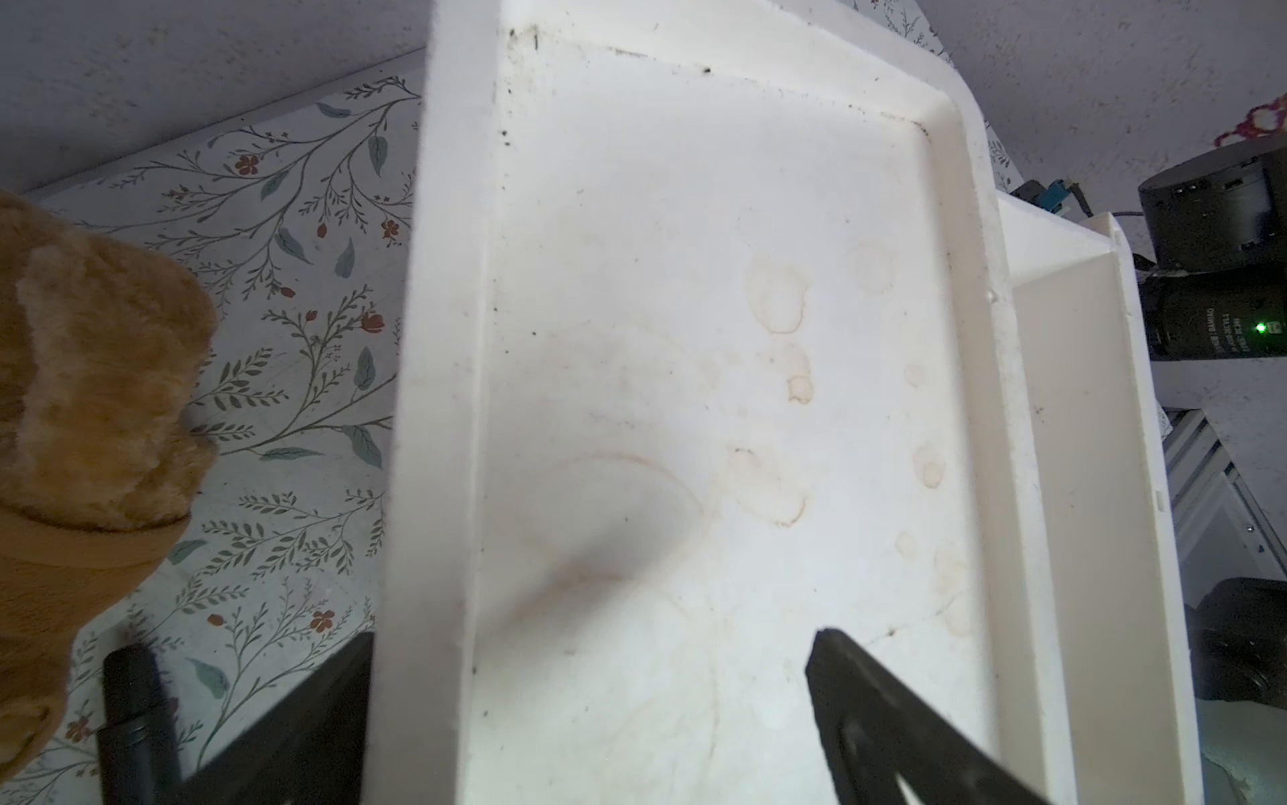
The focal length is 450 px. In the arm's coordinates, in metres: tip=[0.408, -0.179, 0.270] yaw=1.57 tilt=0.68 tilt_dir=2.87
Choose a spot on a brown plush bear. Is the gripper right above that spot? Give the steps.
Brown plush bear: pixel (104, 311)
Going straight down, the gripper lands at: (605, 634)
Error right in the image ≈ -0.207 m
Error up in the image ≈ 0.105 m
Image right, in the arm's axes = (cos(yaw), sin(yaw)) = (cos(1.57), sin(1.57)) = (0.001, 1.000)
Image up, in the arm's axes = (-sin(yaw), cos(yaw)) = (-1.000, 0.001)
Move = error right × image right + error up × image up = -0.207 × (0.001, 1.000) + 0.105 × (-1.000, 0.001) = (-0.105, -0.207) m
Target = tip + move = (0.408, -0.179) + (-0.105, -0.207) = (0.303, -0.386) m
Distance to move = √((-0.105)² + (-0.207)²) = 0.232 m
Lined up (within 0.02 m)? 0.232 ≥ 0.02, so no
